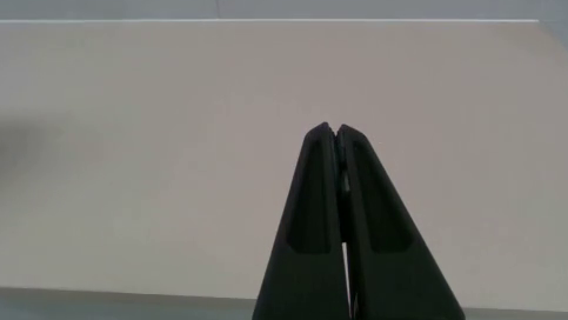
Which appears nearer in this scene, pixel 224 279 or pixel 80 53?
pixel 224 279

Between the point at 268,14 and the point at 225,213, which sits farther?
the point at 268,14

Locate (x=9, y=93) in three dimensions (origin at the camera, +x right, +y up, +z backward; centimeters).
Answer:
(-39.7, 9.7, -57.9)

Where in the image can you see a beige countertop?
(146, 194)

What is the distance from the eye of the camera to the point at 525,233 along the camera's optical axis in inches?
13.89

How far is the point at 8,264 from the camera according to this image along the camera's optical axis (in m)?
0.375

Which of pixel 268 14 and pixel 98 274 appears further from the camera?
pixel 268 14

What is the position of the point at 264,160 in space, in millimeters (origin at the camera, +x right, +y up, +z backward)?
(-22, -1, -444)

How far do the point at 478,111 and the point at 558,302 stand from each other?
0.850 ft

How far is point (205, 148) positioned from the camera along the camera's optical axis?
46.3cm

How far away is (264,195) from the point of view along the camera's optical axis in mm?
408

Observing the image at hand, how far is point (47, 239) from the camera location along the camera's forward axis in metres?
0.390

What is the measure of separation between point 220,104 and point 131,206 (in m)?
0.182

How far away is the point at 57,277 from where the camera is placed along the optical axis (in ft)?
1.188

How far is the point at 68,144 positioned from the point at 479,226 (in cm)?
47.6

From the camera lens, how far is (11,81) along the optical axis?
0.600m

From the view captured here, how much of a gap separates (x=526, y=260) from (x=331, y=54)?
15.72 inches

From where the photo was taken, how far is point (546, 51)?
1.933ft
